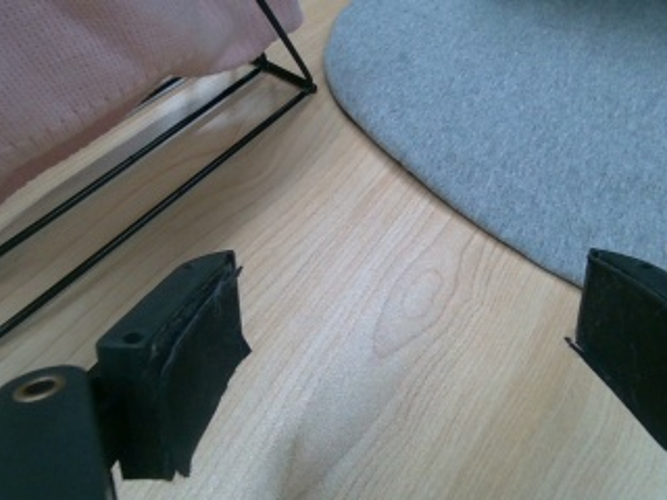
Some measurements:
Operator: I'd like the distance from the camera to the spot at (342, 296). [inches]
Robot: 7.0 in
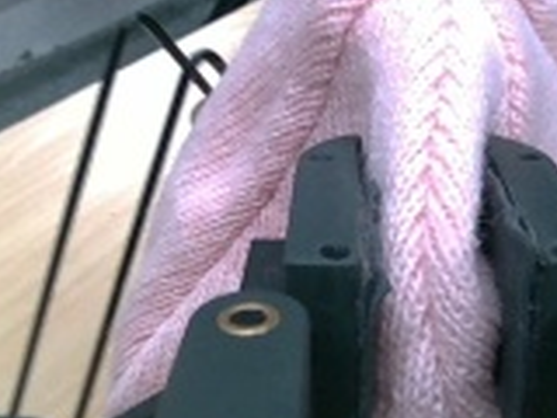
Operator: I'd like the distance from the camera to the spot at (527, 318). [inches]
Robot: 3.1 in
